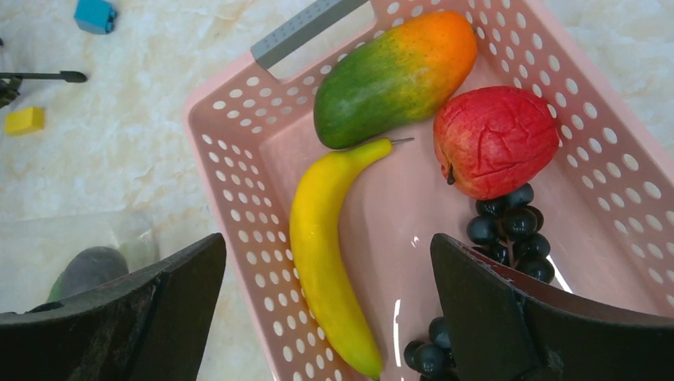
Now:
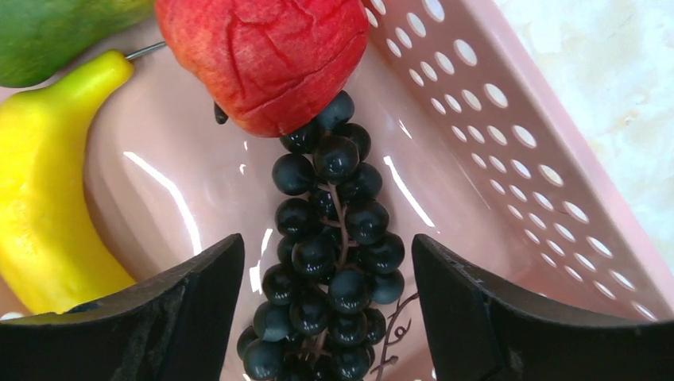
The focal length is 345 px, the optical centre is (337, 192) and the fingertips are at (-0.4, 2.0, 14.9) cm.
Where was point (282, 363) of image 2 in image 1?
[443, 361]
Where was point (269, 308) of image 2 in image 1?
[441, 321]
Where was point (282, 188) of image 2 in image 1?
[472, 238]
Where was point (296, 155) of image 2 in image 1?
[487, 217]
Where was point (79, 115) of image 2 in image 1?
[357, 168]
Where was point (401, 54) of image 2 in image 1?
[578, 164]
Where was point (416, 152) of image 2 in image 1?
[580, 243]
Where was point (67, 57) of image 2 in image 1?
[365, 137]
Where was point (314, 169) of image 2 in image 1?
[498, 229]
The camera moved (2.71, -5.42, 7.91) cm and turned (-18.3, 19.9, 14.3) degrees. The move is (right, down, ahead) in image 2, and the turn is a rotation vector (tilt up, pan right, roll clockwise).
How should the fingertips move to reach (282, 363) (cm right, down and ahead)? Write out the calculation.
Match in image 1: (443, 361)
Lens distortion: small
Without the rotation = (443, 361) rotated by (18.3, -19.9, -14.3) degrees = (337, 222)
Disparity in y = 222 - 363 = -141 px
Pixels from centre = 222 - 192 = 30 px
Depth = (focal length * move down - pixels from centre * move ahead) / disparity = (345 * (-5.42) - 30 * 7.91) / (-141) = (-1869.9 - 237.3) / (-141) = -2107.2 / (-141) = 14.9 cm
Right of the camera = (x - centre x) * depth / focal length = (282 - 337) * 14.9 / 345 = -2.4 cm
Down from the camera = (y - centre y) * depth / focal length = (363 - 192) * 14.9 / 345 = 7.4 cm
Offset = (right, down, depth) - fingertips = (-2.4, 7.4, 14.9) - (-0.4, 2.0, 14.9) = (-2.0, 5.4, 0.0) cm
Would the fingertips close on that exact spot? no
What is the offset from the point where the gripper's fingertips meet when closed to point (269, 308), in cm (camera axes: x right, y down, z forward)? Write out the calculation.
Match in image 1: (441, 321)
Lens distortion: small
Without the rotation = (441, 321) rotated by (18.3, -19.9, -14.3) degrees = (329, 190)
Disparity in y = 190 - 308 = -118 px
Pixels from centre = 190 - 192 = -2 px
Depth = (focal length * move down - pixels from centre * move ahead) / disparity = (345 * (-5.42) - (-2) * 7.91) / (-118) = (-1869.9 - (-15.82)) / (-118) = -1854.08 / (-118) = 15.7 cm
Right of the camera = (x - centre x) * depth / focal length = (269 - 337) * 15.7 / 345 = -3.1 cm
Down from the camera = (y - centre y) * depth / focal length = (308 - 192) * 15.7 / 345 = 5.3 cm
Offset = (right, down, depth) - fingertips = (-3.1, 5.3, 15.7) - (-0.4, 2.0, 14.9) = (-2.7, 3.3, 0.8) cm
Would the fingertips close on that exact spot? no
